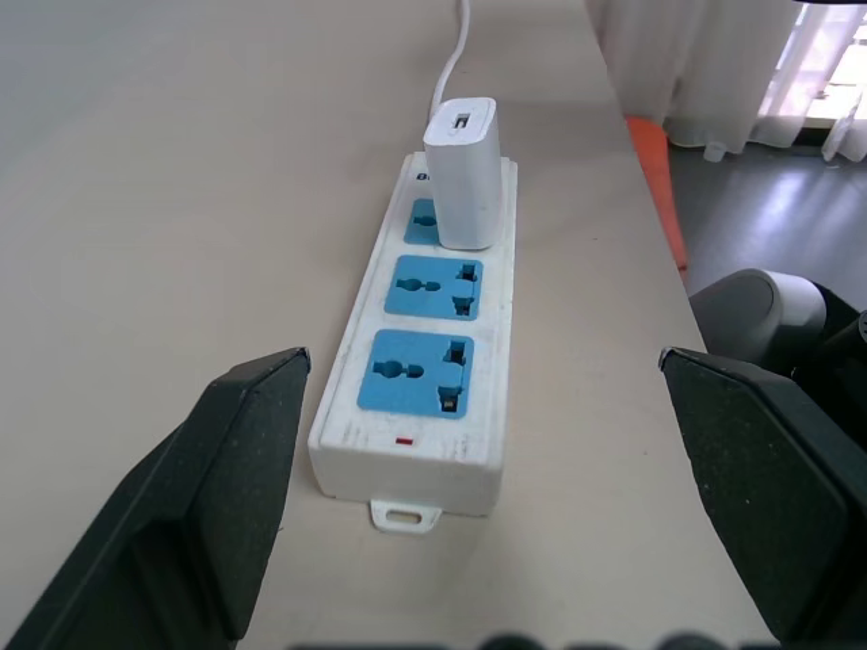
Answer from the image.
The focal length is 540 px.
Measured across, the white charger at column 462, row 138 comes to 25 millimeters.
